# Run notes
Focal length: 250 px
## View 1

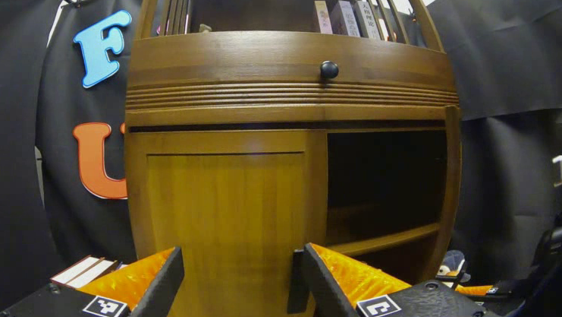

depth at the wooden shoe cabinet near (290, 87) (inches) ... 11.5
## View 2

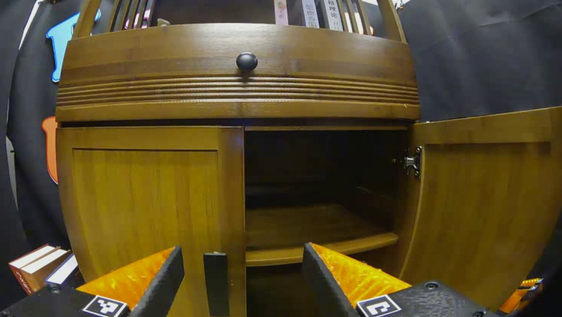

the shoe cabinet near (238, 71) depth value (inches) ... 10.7
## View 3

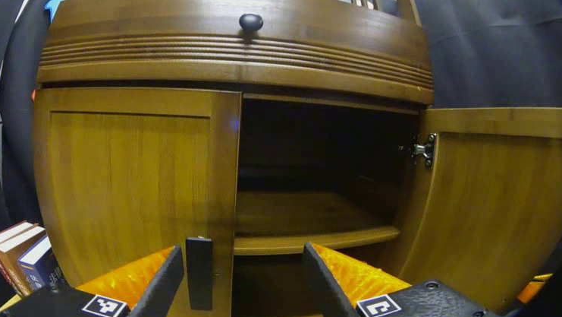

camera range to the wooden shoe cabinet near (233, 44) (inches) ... 8.8
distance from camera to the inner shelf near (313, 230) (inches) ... 13.6
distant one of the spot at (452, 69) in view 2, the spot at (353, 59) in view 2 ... spot at (452, 69) in view 2
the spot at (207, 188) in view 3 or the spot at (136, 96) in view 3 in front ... spot at (136, 96) in view 3
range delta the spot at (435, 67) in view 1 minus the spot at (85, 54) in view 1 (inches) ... -9.1
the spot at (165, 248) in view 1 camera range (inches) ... 11.4
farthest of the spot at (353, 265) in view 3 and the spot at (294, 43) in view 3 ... spot at (294, 43) in view 3
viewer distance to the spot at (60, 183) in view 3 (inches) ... 8.1
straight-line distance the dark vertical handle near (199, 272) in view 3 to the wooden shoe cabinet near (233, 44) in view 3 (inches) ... 11.7
